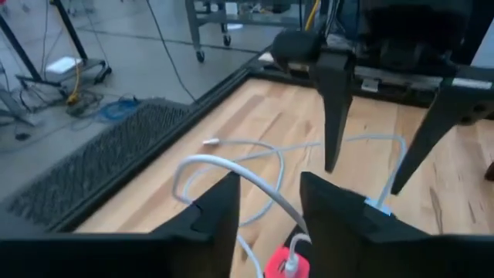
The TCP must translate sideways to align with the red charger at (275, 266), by 0.5 inches to the right.
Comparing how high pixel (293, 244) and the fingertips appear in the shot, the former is lower.
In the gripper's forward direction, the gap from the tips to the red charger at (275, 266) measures 2.9 inches.
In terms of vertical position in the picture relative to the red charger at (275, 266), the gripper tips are further up.
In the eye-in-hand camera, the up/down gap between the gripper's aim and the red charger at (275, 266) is 5.0 inches down.
